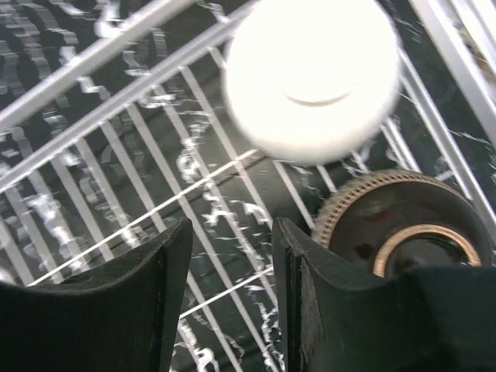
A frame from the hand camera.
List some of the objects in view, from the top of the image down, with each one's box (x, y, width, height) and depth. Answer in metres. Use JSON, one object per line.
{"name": "metal wire dish rack", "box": [0, 0, 496, 371], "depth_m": 0.294}
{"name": "white bowl", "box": [222, 0, 179, 165], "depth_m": 0.155}
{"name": "black bowl", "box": [312, 170, 182, 107], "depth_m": 0.172}

